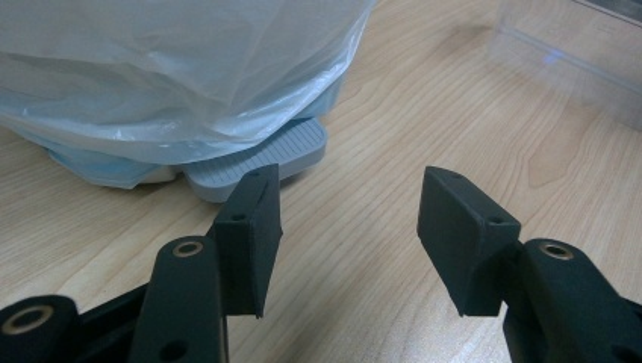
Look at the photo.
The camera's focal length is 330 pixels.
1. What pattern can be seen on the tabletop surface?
The tabletop has a light wood-grain pattern.
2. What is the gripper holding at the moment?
Nothing, the jaws are empty.
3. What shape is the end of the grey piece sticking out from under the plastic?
It is flat with rounded corners.
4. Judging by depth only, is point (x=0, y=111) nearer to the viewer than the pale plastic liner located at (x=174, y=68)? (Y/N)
N
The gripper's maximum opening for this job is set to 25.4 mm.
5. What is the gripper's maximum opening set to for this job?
25.4 mm
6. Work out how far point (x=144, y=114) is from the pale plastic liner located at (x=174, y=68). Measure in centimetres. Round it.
3 centimetres
